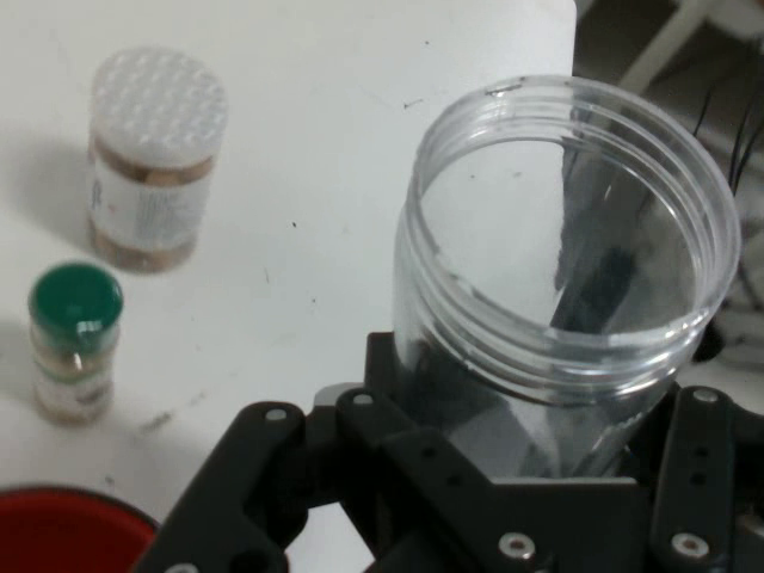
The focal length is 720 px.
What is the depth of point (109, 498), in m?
0.313
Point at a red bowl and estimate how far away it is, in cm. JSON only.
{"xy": [56, 530], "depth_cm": 31.1}
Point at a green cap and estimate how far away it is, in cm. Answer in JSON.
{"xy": [75, 299], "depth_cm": 30.5}
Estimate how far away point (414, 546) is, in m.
0.103
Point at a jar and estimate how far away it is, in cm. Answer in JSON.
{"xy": [158, 106], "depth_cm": 34.9}
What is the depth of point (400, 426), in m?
0.133
